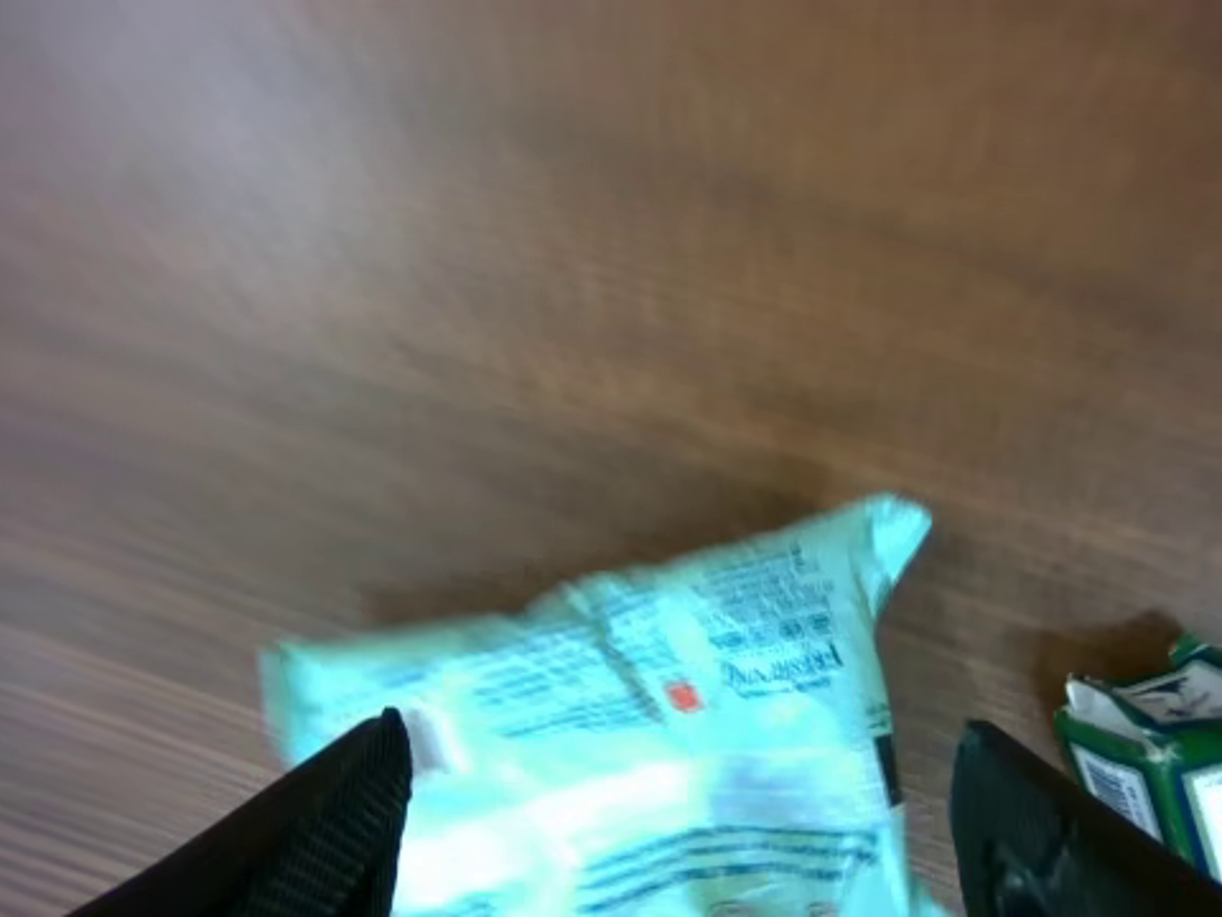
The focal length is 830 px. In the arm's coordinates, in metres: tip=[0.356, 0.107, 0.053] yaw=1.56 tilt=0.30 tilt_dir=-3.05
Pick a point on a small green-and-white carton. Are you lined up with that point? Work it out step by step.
Small green-and-white carton: pixel (1200, 765)
Going straight down, the gripper lands at: (686, 644)
Gap right in the picture ≈ 0.082 m
Gap up in the picture ≈ -0.018 m
Picture right, in the arm's axes = (cos(yaw), sin(yaw)) = (cos(1.56), sin(1.56)) = (0.011, 1.000)
Picture up, in the arm's axes = (-sin(yaw), cos(yaw)) = (-1.000, 0.011)
Move = gap right × picture right + gap up × picture up = 0.082 × (0.011, 1.000) + (-0.018) × (-1.000, 0.011) = (0.019, 0.082) m
New position = tip + move = (0.356, 0.107) + (0.019, 0.082) = (0.375, 0.189) m
Length of the move = √(0.019² + 0.082²) = 0.084 m
Lined up (within 0.02 m)? 0.084 ≥ 0.02, so no
